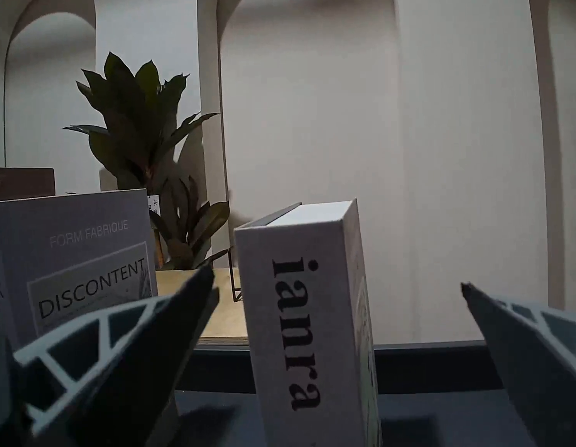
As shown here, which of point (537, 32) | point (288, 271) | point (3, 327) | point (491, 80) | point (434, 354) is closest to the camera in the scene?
point (288, 271)

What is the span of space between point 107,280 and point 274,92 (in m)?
1.447

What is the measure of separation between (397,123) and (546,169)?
658 mm

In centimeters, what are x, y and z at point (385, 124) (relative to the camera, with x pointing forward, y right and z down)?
(150.5, 39.7, -40.9)

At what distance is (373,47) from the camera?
4.846 ft

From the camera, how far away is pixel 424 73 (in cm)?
127.5

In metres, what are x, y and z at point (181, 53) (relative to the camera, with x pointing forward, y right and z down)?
(1.479, -0.444, -0.675)

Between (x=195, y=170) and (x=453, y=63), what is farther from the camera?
(x=195, y=170)

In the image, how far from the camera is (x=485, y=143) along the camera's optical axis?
1.251 metres

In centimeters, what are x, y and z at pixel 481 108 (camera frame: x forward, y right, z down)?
(124.0, 69.4, -41.1)

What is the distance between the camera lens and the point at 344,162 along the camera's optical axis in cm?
156.8

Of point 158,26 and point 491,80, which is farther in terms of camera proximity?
point 158,26

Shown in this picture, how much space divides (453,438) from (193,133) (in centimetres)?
141.1

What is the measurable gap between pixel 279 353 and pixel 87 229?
0.184m

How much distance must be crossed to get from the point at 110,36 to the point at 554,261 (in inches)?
83.61

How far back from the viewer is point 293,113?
159.7 centimetres

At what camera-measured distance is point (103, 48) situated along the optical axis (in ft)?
5.104

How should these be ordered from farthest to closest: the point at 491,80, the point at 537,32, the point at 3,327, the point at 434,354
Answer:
the point at 537,32, the point at 491,80, the point at 434,354, the point at 3,327

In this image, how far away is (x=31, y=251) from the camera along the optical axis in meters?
0.220

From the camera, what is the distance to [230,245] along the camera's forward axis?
172.6 centimetres

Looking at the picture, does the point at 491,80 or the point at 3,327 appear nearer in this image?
the point at 3,327

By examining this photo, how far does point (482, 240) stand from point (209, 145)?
113.6cm

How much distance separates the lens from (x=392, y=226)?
5.080 ft
